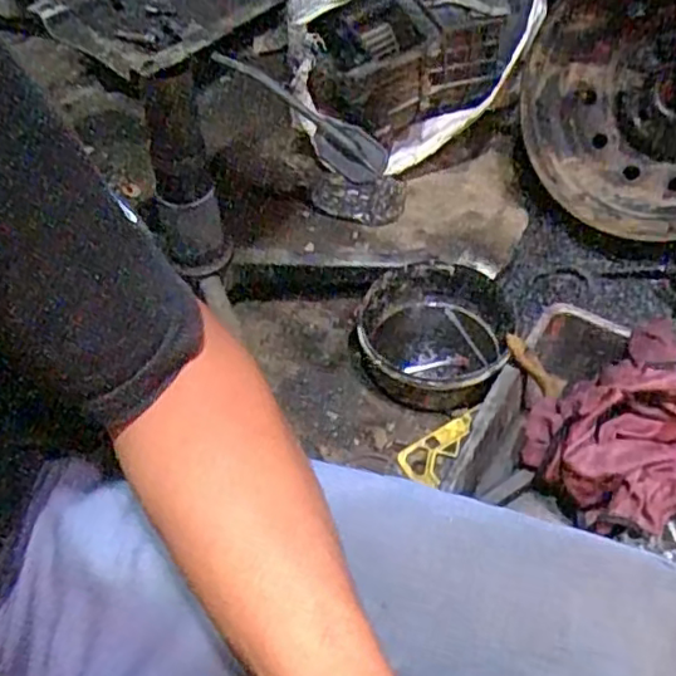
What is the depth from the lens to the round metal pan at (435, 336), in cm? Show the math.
Edge pixels: (355, 325), (515, 325)
Physical span across the view ≈ 20.4 cm
Apparent span = 515 - 355 = 160 px
Focal length ≈ 720 px
Distance from the camera = focal length * physical span / apparent span = 720 * 20.4 / 160 = 91.8 cm
